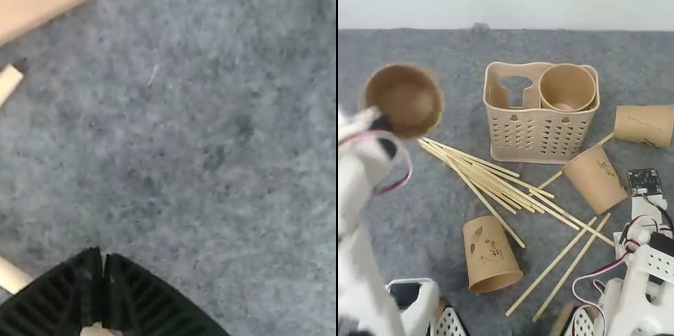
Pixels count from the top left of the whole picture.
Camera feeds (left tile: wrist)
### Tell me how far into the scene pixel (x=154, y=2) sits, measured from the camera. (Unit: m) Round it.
about 0.12 m

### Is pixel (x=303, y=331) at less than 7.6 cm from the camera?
no

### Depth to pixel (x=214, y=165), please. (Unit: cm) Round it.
about 13 cm

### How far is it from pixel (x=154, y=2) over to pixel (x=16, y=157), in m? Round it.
about 0.05 m

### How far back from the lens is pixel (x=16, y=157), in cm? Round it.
about 12 cm

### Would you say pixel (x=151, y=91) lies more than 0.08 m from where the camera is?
yes

